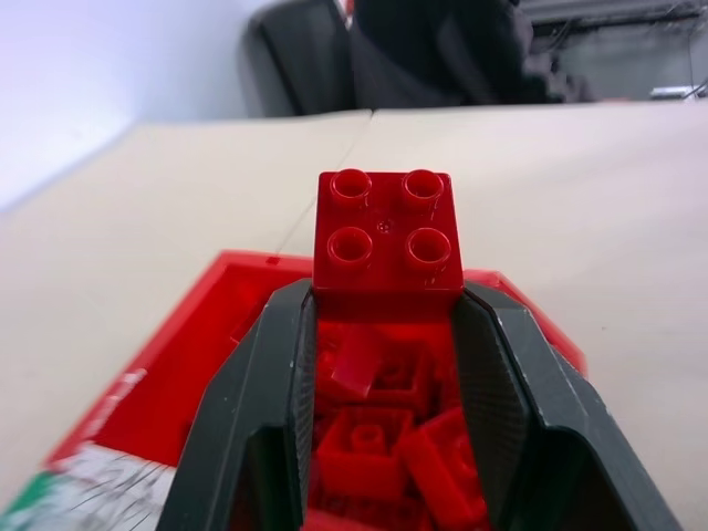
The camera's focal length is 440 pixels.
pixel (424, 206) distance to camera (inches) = 3.9
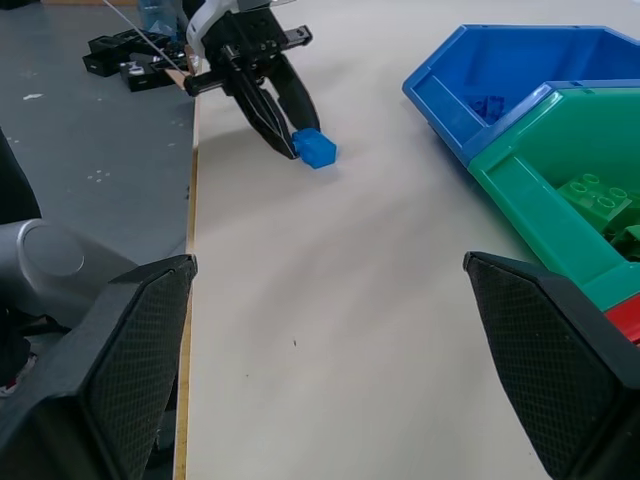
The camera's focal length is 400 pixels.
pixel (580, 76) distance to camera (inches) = 13.3
